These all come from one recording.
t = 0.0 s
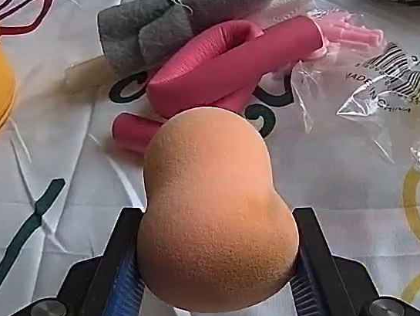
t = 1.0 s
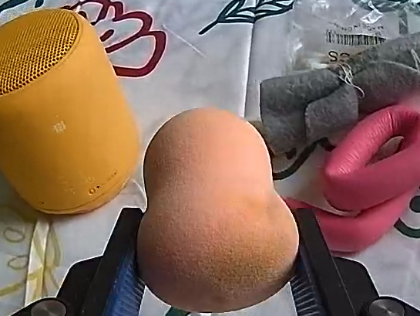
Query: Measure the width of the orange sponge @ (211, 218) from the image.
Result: That'd be about 1.3 inches.
